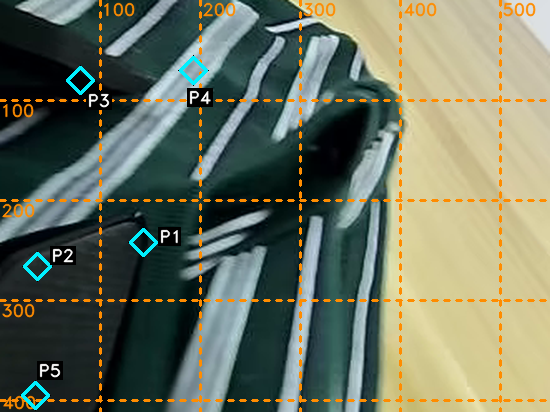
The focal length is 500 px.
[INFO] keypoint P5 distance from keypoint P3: 7.6 centimetres
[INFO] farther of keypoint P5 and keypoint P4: keypoint P4
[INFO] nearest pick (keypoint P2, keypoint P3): keypoint P2
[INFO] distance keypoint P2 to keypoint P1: 4.1 centimetres
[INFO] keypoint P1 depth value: 11.4 centimetres
